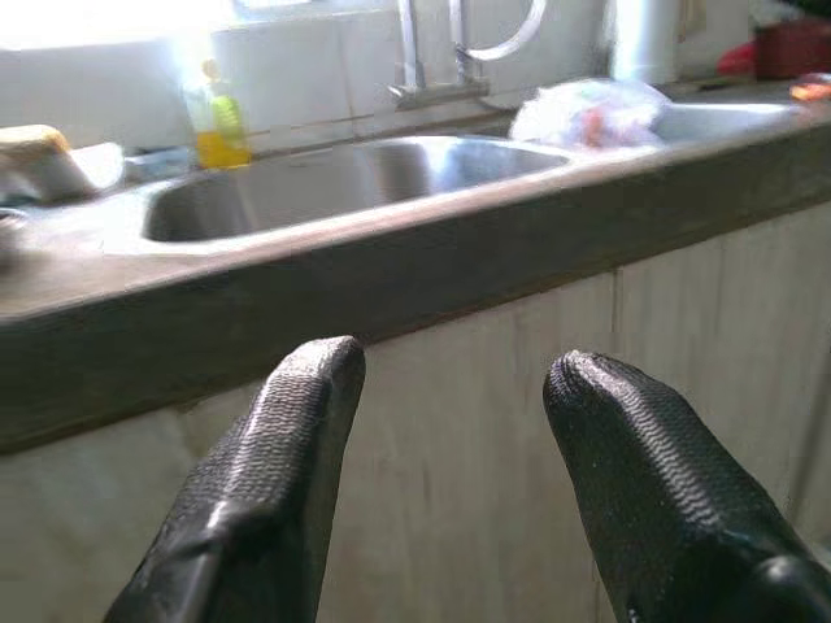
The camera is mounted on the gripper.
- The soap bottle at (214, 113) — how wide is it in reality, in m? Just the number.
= 0.071
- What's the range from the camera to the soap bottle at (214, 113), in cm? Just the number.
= 74.7
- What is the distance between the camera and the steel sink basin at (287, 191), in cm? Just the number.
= 82.3
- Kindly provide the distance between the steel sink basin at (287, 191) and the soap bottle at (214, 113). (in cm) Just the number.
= 14.8
